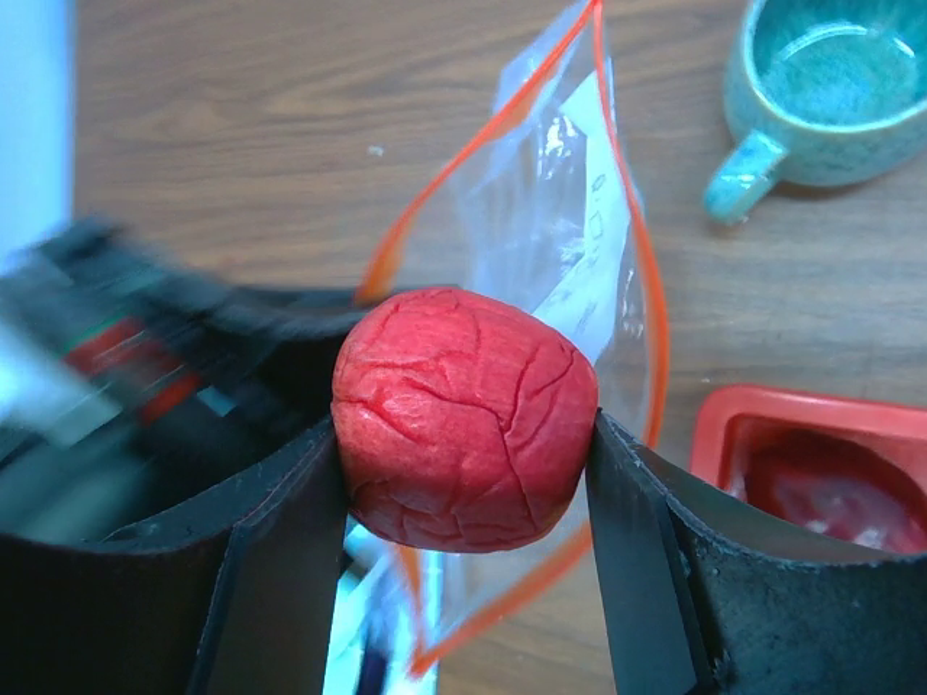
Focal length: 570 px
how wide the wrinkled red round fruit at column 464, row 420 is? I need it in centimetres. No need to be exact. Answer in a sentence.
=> Side to side, the width of the wrinkled red round fruit at column 464, row 420 is about 6 cm.
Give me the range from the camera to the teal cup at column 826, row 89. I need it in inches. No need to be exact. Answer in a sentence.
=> The teal cup at column 826, row 89 has a depth from the camera of 12 in.
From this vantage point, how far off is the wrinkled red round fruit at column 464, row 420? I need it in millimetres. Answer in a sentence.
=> The z-distance from the camera to the wrinkled red round fruit at column 464, row 420 is 121 mm.
